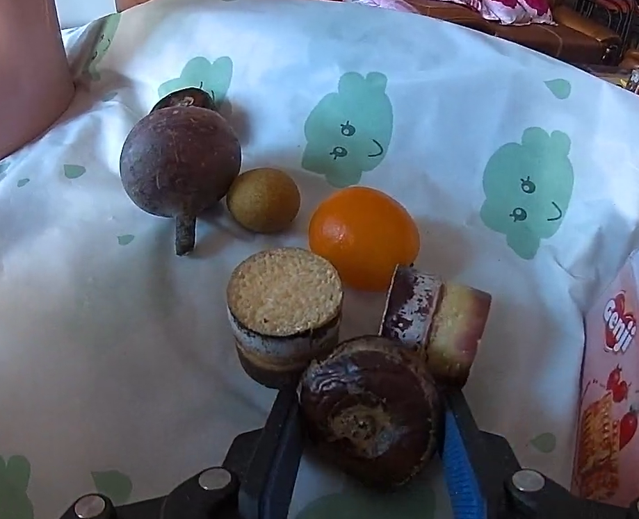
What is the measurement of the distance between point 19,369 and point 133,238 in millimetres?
73

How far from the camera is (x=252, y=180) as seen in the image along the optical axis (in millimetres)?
165

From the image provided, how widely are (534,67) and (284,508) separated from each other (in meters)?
0.218

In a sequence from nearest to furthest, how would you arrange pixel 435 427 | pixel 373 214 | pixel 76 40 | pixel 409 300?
pixel 435 427, pixel 409 300, pixel 373 214, pixel 76 40

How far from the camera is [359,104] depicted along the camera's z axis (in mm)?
206

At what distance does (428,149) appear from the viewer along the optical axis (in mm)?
199

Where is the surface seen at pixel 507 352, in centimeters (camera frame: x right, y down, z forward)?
(6.7, 3.3, 13.9)

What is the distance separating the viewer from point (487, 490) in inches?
2.61

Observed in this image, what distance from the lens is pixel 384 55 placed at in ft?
0.663

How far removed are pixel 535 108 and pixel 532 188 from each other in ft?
0.135

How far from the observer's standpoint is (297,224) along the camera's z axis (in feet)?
0.587

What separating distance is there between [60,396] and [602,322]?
7.69 inches

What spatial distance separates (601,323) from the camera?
132mm

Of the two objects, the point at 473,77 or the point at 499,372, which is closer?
the point at 499,372

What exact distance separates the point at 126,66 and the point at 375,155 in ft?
0.595

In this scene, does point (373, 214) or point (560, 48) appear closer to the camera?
point (373, 214)

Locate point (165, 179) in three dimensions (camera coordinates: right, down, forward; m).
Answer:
(-0.058, -0.030, 0.152)

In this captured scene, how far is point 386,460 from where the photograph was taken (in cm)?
9.7

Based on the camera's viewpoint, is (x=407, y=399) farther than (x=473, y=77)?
No

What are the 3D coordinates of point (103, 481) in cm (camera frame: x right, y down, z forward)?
(-6.6, 6.4, 10.3)

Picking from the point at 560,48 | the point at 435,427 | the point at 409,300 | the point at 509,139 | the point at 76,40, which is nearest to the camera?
the point at 435,427

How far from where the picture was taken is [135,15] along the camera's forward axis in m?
0.245

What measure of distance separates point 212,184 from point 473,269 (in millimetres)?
109
